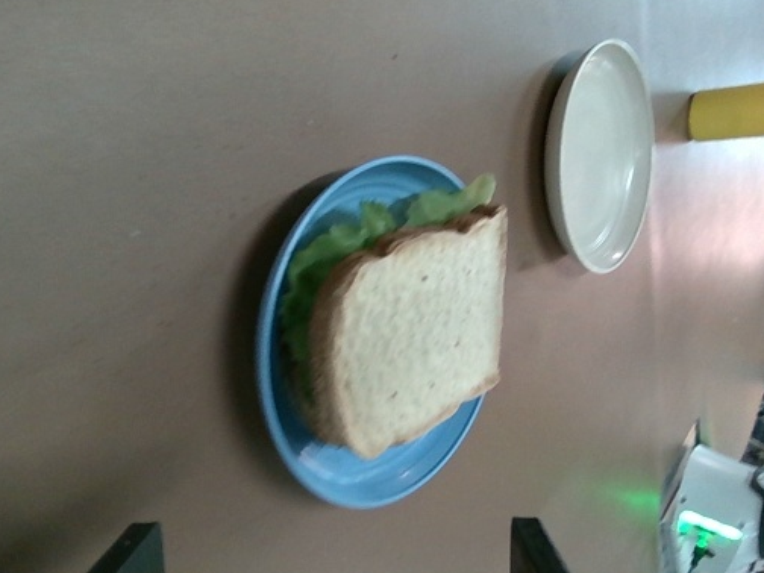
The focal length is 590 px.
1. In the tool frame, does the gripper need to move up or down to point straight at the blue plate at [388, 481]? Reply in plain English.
For pointing at the blue plate at [388, 481], the required vertical shift in the gripper frame is down.
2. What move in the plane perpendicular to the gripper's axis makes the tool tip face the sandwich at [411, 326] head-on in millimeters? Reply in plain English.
The horizontal and vertical correction to target the sandwich at [411, 326] is 28 mm right and 41 mm up.
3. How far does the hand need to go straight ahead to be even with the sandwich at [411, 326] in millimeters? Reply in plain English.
Ignoring sideways offset, the sandwich at [411, 326] is ahead of the fingertips along the tool axis by 154 mm.
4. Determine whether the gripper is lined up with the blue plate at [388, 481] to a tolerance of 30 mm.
Nope.
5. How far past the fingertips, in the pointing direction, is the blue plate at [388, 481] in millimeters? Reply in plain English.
Projected onto the approach axis, the distance from the fingertips to the blue plate at [388, 481] comes to 198 mm.
